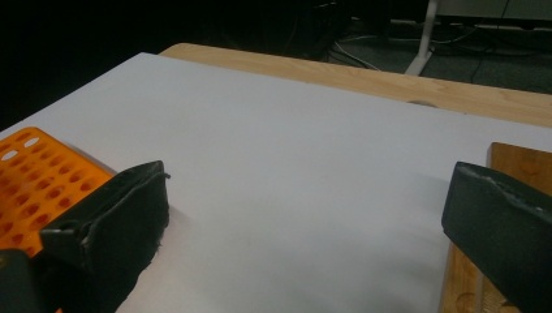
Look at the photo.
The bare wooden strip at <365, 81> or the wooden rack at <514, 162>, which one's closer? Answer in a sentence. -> Of the wooden rack at <514, 162> and the bare wooden strip at <365, 81>, the camera is closer to the wooden rack.
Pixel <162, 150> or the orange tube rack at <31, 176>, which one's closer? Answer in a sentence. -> Of the orange tube rack at <31, 176> and pixel <162, 150>, the camera is closer to the orange tube rack at <31, 176>.
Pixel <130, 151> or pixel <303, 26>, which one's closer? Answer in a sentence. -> Of pixel <303, 26> and pixel <130, 151>, the camera is closer to pixel <130, 151>.
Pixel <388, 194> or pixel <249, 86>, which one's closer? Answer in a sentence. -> Of pixel <249, 86> and pixel <388, 194>, the camera is closer to pixel <388, 194>.
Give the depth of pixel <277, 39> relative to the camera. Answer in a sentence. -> The image puts pixel <277, 39> at a depth of 153.8 cm.
